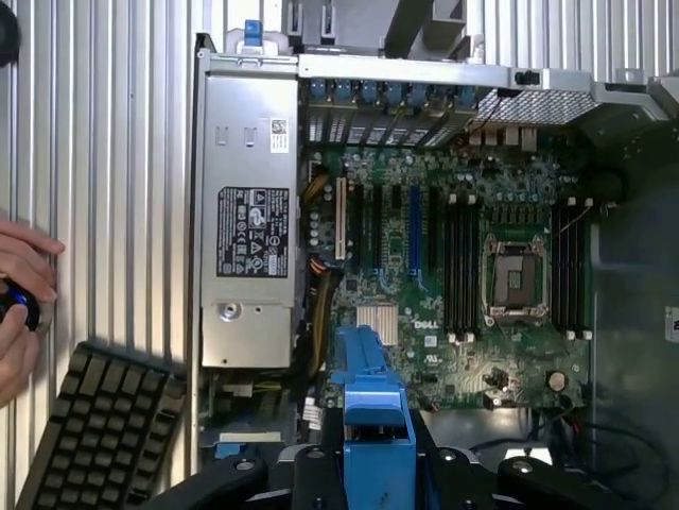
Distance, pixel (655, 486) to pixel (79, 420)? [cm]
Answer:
56.8 centimeters
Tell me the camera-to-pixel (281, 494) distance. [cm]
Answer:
8.7 centimeters
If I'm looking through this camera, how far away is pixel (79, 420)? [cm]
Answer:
41.8 centimeters
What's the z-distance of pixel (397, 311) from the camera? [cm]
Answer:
45.1 centimeters
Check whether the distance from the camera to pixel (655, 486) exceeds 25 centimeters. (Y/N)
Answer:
Y
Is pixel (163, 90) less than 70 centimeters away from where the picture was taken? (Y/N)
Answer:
Y
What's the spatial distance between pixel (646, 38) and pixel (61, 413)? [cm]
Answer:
78.7 centimeters
